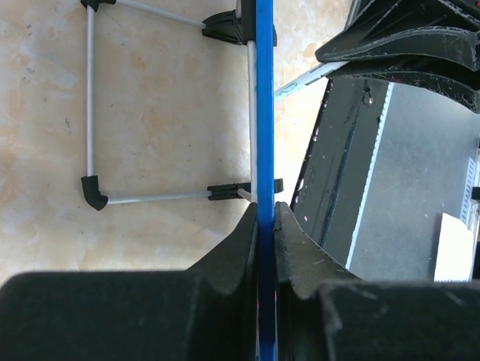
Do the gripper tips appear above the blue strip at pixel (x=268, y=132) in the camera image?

No

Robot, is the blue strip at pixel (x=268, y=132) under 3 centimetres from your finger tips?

No

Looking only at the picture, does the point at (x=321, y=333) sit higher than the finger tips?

No

